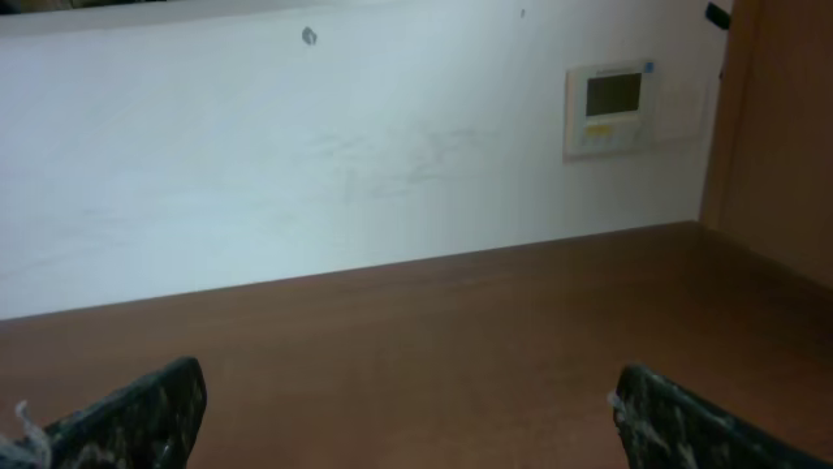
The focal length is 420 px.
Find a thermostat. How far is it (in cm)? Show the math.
Position in the image: (613, 107)
Edge pixels: (611, 65), (611, 151)
Apparent span = 151 - 65 = 86 px
Real span ~ 12.4 cm
Distance = focal length * real span / apparent span = 420 * 12.4 / 86 = 60.6 cm
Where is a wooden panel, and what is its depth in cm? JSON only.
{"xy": [782, 132], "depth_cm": 56.2}
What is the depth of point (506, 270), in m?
0.620
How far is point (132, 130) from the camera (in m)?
0.544
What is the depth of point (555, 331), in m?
0.481
